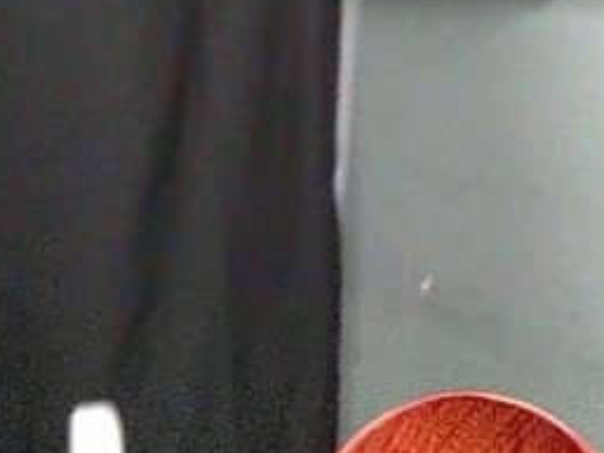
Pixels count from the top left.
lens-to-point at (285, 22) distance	0.902 m
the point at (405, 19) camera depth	0.883 m
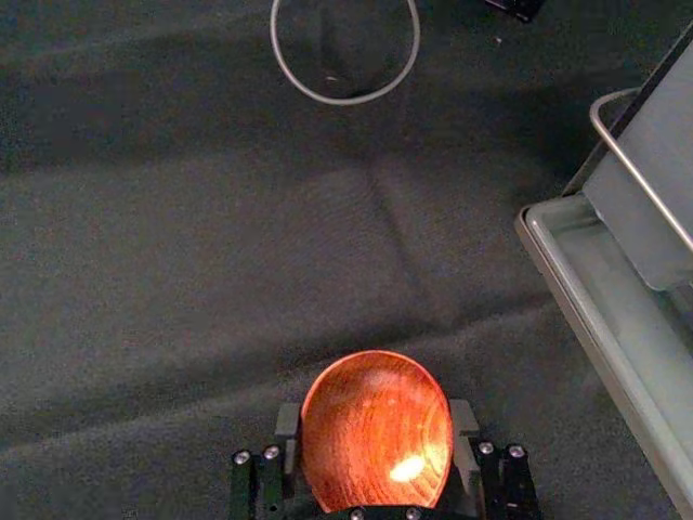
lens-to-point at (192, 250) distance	0.227 m
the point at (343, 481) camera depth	0.149 m
